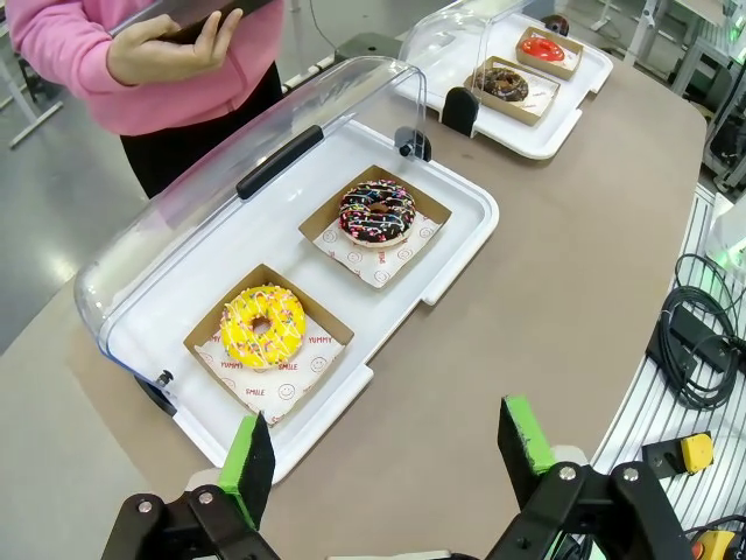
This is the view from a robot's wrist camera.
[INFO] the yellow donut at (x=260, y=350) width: 92 mm
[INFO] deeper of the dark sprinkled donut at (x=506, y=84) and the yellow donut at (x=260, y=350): the dark sprinkled donut
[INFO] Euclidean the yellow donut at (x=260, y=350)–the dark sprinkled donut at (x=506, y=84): 584 mm
